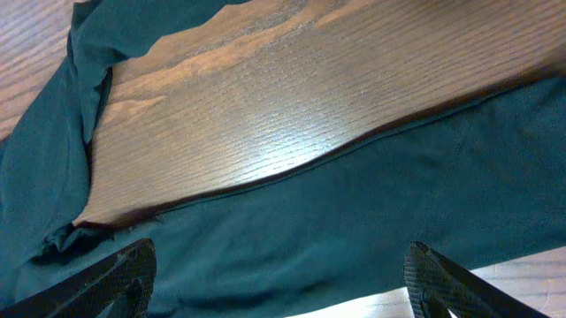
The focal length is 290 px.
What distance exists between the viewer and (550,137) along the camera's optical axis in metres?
0.195

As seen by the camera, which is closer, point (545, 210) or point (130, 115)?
point (545, 210)

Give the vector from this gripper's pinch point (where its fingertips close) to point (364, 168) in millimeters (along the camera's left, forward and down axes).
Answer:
(-68, 136, -26)

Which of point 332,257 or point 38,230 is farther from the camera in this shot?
point 38,230

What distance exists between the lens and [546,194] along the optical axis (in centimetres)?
20.8

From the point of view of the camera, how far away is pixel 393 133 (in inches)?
8.49

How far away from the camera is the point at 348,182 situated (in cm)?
23.8

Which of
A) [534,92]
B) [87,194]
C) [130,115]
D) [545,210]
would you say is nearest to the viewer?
[534,92]

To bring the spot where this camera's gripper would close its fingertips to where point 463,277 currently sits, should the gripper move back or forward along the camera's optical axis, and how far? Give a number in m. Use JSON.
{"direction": "back", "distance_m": 0.025}

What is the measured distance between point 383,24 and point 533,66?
10.1cm

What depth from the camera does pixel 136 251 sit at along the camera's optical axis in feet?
0.281

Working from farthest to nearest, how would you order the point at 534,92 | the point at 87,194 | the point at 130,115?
the point at 87,194, the point at 130,115, the point at 534,92

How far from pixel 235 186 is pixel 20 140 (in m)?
0.225

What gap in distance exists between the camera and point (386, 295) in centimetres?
26.5

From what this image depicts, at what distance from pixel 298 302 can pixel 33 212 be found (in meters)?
0.307

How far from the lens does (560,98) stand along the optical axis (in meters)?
0.186

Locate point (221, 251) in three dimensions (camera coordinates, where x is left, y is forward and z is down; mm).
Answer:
(59, 289, 94)

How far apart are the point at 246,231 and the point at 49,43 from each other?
251mm

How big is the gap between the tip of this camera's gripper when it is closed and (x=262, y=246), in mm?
190

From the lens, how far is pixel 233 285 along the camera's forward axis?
0.979 feet

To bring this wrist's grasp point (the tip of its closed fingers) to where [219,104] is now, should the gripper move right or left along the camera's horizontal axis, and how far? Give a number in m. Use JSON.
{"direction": "left", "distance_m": 0.051}

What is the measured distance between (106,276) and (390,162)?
0.202m

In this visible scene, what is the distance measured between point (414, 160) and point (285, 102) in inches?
4.32

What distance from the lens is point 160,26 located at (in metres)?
0.193

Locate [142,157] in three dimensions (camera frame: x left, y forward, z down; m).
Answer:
(0.132, 0.275, 0.000)

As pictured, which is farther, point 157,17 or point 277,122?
point 277,122

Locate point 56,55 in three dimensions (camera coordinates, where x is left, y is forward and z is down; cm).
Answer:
(20.6, 26.1, -9.5)
